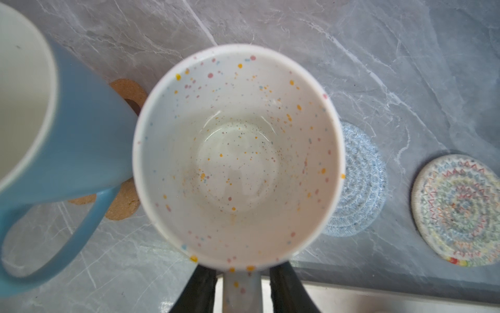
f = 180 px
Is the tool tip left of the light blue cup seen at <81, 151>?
Nope.
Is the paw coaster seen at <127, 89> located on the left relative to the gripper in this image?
Yep.
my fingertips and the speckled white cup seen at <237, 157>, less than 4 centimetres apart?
Nope.
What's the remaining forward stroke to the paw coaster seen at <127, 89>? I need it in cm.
12.7 centimetres more.
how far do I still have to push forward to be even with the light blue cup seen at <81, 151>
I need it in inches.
0.5 inches or so.
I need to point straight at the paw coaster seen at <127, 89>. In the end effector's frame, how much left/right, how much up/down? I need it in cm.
It's 11.6 centimetres left and 6.2 centimetres up in the gripper's frame.
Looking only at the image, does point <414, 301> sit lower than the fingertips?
Yep.
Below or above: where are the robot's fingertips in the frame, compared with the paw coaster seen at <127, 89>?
In the frame, the robot's fingertips are below the paw coaster seen at <127, 89>.
